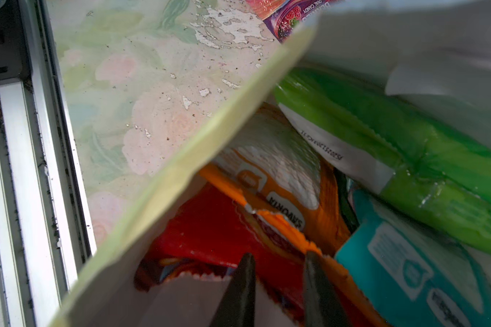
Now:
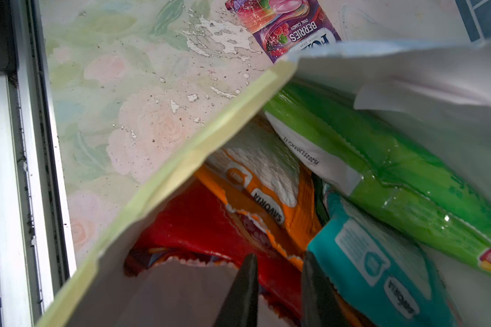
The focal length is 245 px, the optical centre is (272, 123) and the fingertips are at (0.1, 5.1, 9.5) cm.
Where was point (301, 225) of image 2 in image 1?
[325, 229]
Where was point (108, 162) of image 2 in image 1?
[125, 162]
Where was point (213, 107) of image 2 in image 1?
[225, 101]
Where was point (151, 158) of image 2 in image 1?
[166, 157]
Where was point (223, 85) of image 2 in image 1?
[235, 77]
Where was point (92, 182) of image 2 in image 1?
[110, 183]
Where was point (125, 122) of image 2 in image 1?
[139, 122]
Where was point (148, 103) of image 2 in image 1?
[160, 100]
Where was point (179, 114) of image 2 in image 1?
[192, 110]
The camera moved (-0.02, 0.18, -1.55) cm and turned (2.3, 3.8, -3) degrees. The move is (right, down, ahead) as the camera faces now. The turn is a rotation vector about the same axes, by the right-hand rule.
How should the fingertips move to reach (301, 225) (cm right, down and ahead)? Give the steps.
Same point in image 1: (325, 229)
Lens distortion: small
Without the rotation = (325, 229) rotated by (-2.3, -3.8, 3) degrees = (303, 242)
Shift in y = 242 - 225 = 17 px
Pixels from centre = 242 - 123 = 119 px
Depth = (focal length * move down - pixels from centre * move ahead) / shift = (245 * 0.18 - 119 * (-1.55)) / 17 = (44.1 - (-184.45)) / 17 = 228.55 / 17 = 13.4 cm
Right of the camera ~ 1.6 cm
Down from the camera ~ 5.2 cm
From the fingertips = (right, down, depth) - fingertips = (1.6, 5.2, 13.4) - (0.1, 5.1, 9.5) = (1.5, 0.1, 3.9) cm
Between the fingers? no
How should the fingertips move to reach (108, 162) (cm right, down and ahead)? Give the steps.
Same point in image 1: (125, 162)
Lens distortion: small
Without the rotation = (125, 162) rotated by (-2.3, -3.8, 3) degrees = (99, 166)
Shift in x = 99 - 108 = -9 px, too small to triangulate
Depth ~ 28.0 cm
Right of the camera ~ -18.8 cm
Down from the camera ~ 4.2 cm
From the fingertips = (right, down, depth) - fingertips = (-18.8, 4.2, 28.0) - (0.1, 5.1, 9.5) = (-18.9, -0.9, 18.5) cm
Between the fingers? no
